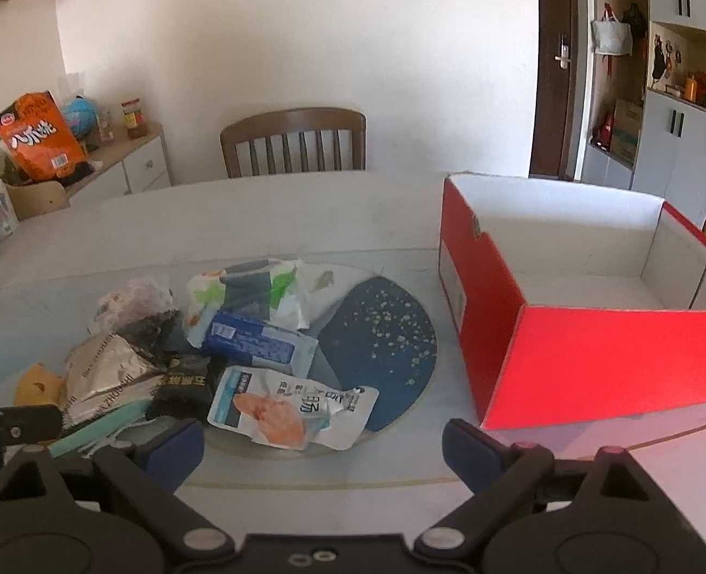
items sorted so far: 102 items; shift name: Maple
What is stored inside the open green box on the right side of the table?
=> The open box on the right is red on the outside, not green, and no contents are visible in it.
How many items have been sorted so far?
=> 102 items
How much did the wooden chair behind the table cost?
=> Can't tell from the photo
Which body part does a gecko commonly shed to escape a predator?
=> A gecko commonly sheds its tail to escape a predator.
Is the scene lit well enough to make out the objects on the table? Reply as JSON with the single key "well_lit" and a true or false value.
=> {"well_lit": true}
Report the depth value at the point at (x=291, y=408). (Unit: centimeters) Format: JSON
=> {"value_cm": 26.0}
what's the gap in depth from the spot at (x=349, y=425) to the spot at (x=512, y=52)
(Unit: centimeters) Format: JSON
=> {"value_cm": 85.8}
